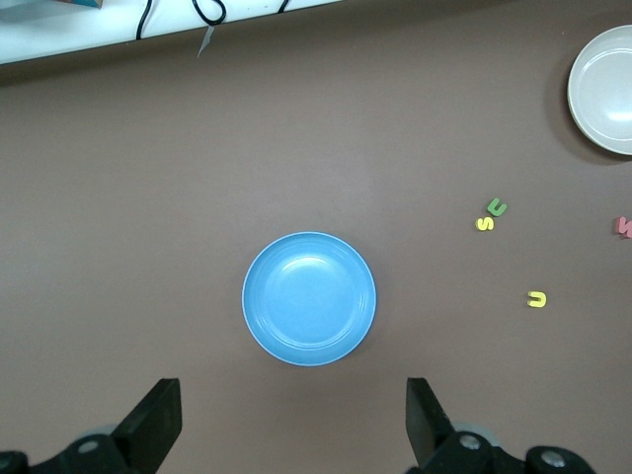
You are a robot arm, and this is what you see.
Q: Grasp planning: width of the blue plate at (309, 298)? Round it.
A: 8 inches
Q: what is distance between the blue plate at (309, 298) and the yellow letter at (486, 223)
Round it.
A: 12 inches
